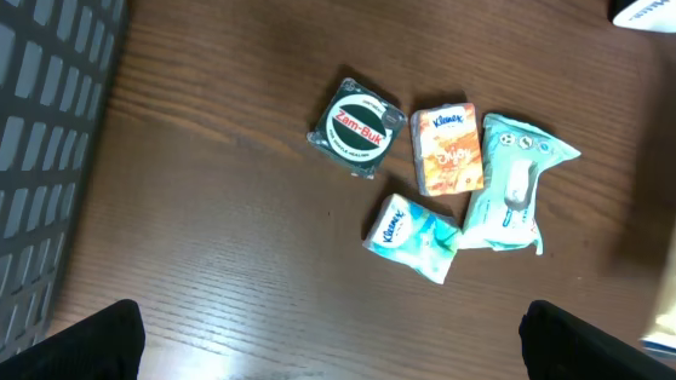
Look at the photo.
Prompt: How much distance separates the camera from pixel (211, 166)? (Unit: inches)
Response: Looking through the camera, pixel (211, 166) is about 13.0 in away.

Prompt: Give me the depth of pixel (631, 17). (Unit: inches)
Response: Pixel (631, 17) is at a depth of 14.6 in.

Prompt: Pixel (98, 185) or pixel (530, 102): which one is nearer the camera?
Response: The nearer to the camera, of pixel (98, 185) and pixel (530, 102), is pixel (98, 185).

Prompt: Depth of pixel (337, 224) from the viewer? (Unit: inches)
Response: Pixel (337, 224) lies at roughly 13.7 in from the camera.

Prompt: how far is it pixel (631, 17) to pixel (211, 166)
(Unit: inches)
Response: Going straight from pixel (631, 17) to pixel (211, 166) covers 16.2 in.

Prompt: What's the camera's distance to pixel (245, 159)? (Unit: inches)
Response: The distance from the camera to pixel (245, 159) is 13.1 in.

Prompt: What's the z-distance of pixel (250, 105) from the camera? (Unit: inches)
Response: The range from the camera to pixel (250, 105) is 13.1 in.

